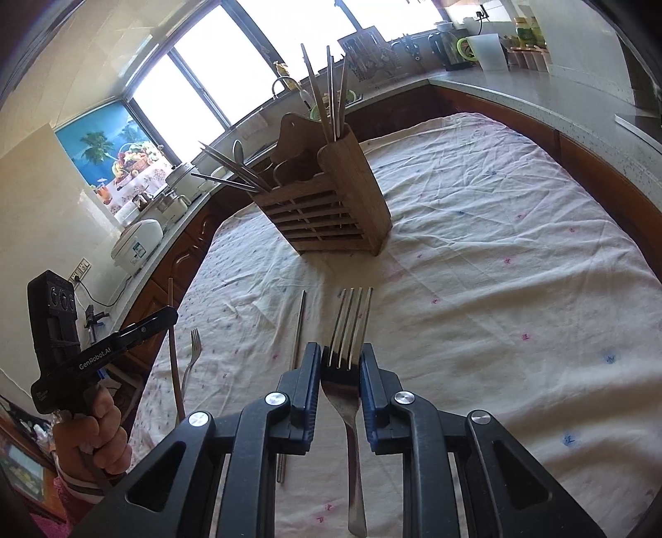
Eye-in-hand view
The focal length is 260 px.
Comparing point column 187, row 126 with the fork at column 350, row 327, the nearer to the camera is the fork at column 350, row 327.
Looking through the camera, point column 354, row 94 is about 115.5 cm away.
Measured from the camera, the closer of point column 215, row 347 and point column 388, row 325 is point column 388, row 325.
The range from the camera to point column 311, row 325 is 27.7 cm.
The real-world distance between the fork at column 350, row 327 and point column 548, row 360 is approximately 14.8 cm.
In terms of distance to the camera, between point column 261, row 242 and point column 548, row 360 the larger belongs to point column 261, row 242.
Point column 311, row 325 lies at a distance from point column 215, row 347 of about 17.4 cm.
